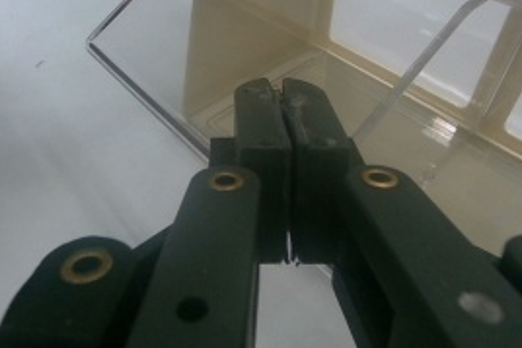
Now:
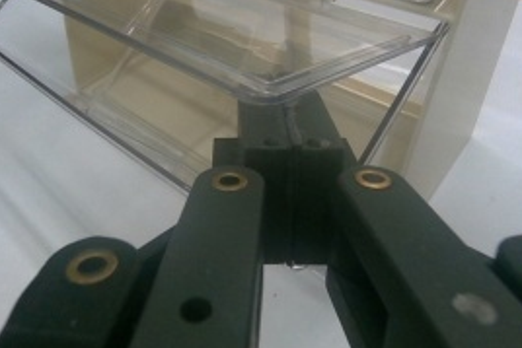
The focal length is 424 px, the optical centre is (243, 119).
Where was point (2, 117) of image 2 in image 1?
[88, 140]
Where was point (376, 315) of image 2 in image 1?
on the gripper
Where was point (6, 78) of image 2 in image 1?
[91, 84]
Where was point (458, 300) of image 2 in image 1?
on the gripper
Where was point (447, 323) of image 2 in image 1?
on the gripper
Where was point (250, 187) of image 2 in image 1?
on the gripper
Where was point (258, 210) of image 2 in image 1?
on the gripper
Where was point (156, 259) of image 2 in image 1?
on the gripper
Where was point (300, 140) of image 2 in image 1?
on the gripper
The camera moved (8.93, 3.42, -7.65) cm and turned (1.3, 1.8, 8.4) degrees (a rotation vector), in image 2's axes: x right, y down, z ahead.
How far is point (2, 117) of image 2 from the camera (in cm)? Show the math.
In image 1: (88, 140)
Lens distortion: small
Corrected for the turn = (88, 140) rotated by (-1.3, -1.8, -8.4) degrees = (78, 174)
Parallax in x = 78 − 2 = 76 px
Pixels from centre = 78 − 243 = -165 px
Depth = (focal length × move right − pixels from centre × move ahead) ÷ parallax = (424 × 8.93 − (-165) × (-7.65)) ÷ 76 = (3786.32 − 1262.25) ÷ 76 = 2524.07 ÷ 76 = 33.2 cm
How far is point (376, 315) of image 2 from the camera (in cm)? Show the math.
In image 1: it moves with the camera, so can't triangulate
Estimated depth ≈ 6.7 cm
